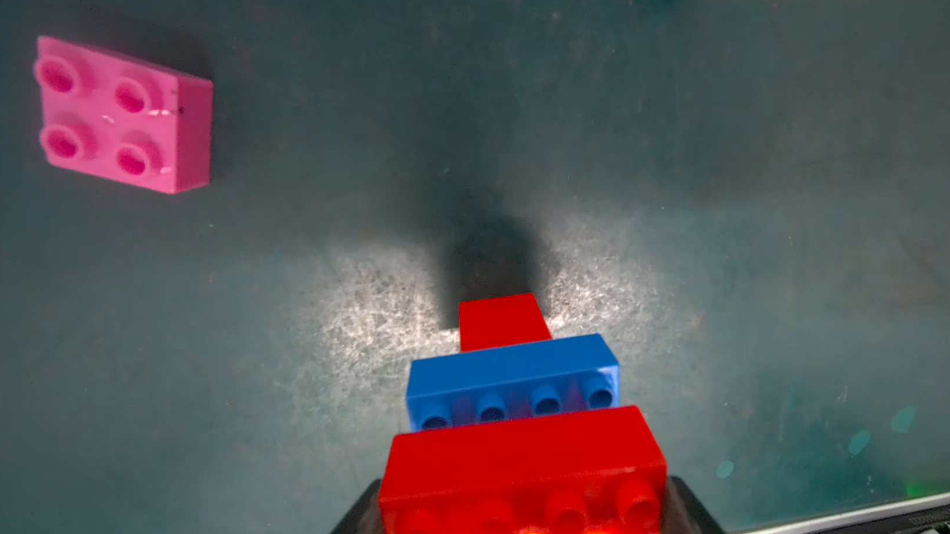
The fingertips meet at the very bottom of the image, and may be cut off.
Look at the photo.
For the tool to point directly at the blue brick at <551, 376>, does it move up or down in the camera picture?
Up

What move in the plane normal to the approach direction makes the tool tip face the pink brick at <126, 111> head-on?
Left by 11.0 centimetres / up by 8.0 centimetres

Along the approach direction, how far must the gripper still advance to reach the pink brick at <126, 111>?
Approximately 5.6 centimetres

